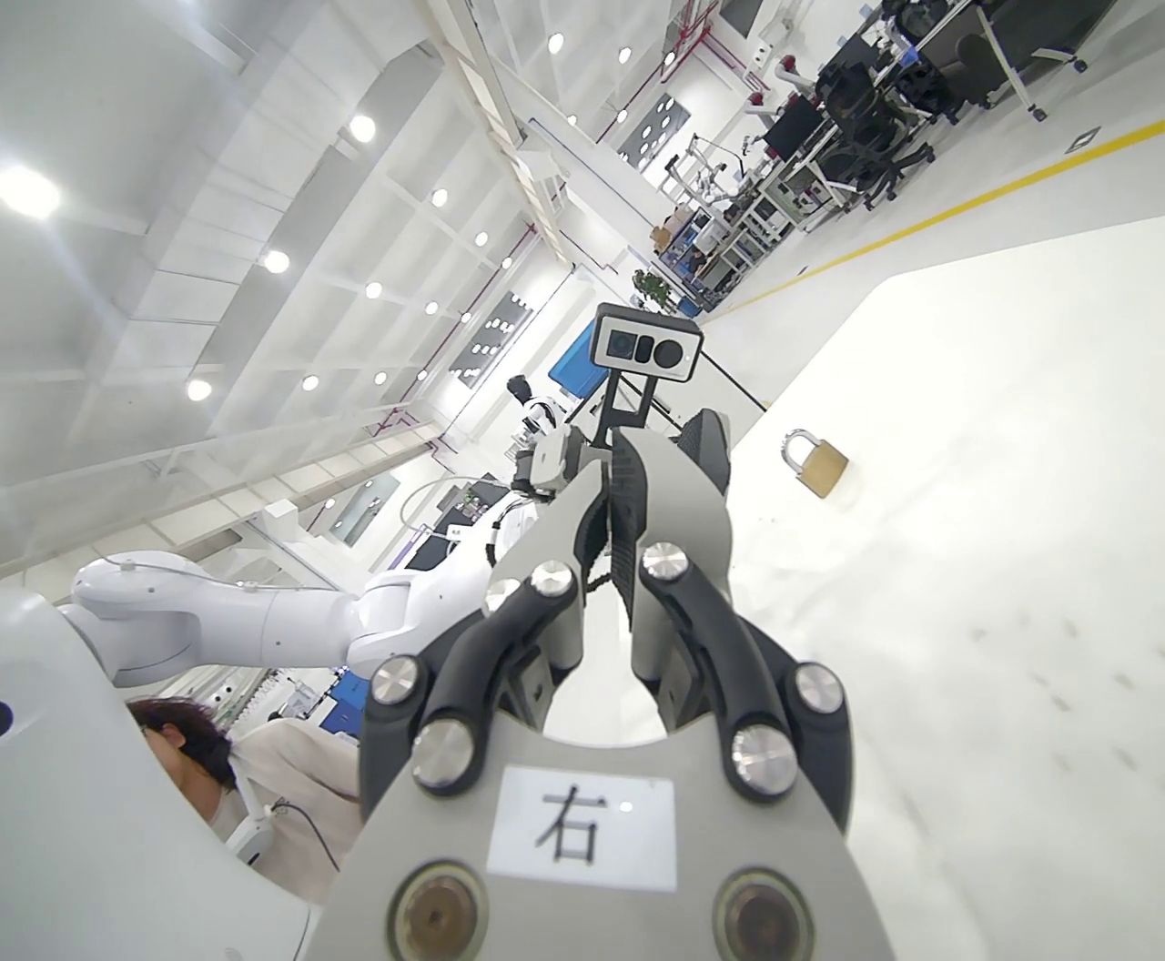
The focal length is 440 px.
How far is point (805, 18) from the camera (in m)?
4.218
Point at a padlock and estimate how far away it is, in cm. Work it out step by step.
Pixel: (823, 469)
Edge pixels: (797, 476), (826, 442)
Apparent size = sqrt((826 - 797)^2 + (476 - 442)^2) = 45 px
Physical size ≈ 4.1 cm
Distance = focal length * physical size / apparent size = 440 * 4.1 / 45 = 40.1 cm
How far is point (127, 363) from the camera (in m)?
2.990
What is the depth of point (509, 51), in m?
3.784
